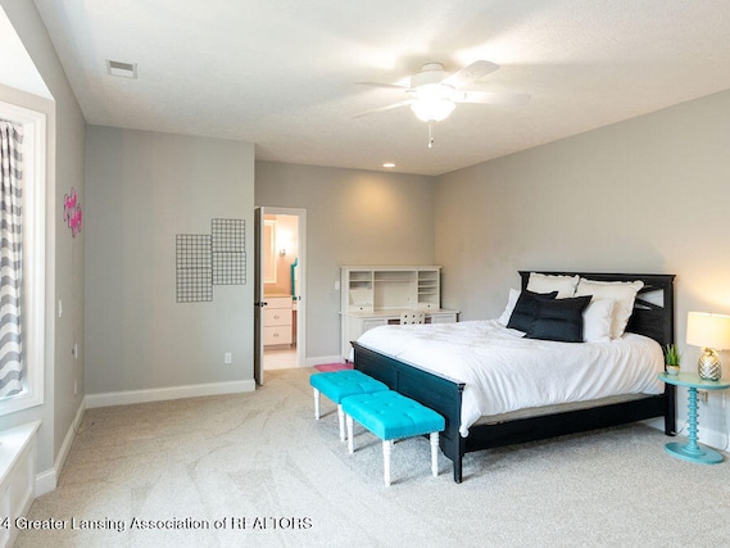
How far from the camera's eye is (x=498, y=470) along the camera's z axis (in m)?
3.21

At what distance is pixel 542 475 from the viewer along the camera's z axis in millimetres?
3120

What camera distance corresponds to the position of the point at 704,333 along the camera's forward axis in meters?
3.31

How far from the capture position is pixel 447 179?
6918 mm

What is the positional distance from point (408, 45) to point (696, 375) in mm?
3142

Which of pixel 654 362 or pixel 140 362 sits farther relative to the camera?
pixel 140 362

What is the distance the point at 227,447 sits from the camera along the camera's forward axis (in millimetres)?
3667

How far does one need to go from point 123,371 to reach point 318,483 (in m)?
2.78

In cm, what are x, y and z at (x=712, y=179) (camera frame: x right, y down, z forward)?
(269, -73, 366)

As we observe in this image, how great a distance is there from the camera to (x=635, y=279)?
415 centimetres

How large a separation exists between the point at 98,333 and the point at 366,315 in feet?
9.98

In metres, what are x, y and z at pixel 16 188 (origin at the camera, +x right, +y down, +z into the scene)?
(-2.01, -0.50, 2.87)

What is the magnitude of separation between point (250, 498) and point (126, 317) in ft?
9.10

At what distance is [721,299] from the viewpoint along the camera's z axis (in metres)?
3.60

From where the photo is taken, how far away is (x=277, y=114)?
4.28 meters

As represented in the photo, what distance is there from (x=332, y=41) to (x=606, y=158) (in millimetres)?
2970

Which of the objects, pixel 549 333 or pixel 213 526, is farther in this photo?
pixel 549 333

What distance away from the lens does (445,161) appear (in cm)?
611

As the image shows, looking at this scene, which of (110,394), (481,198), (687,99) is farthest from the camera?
(481,198)

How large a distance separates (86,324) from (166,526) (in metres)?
2.82

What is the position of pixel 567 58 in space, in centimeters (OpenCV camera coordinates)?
(129, -137, 303)

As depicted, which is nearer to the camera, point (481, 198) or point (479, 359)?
point (479, 359)

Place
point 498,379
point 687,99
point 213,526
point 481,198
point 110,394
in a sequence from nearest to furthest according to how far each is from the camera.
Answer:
point 213,526, point 498,379, point 687,99, point 110,394, point 481,198
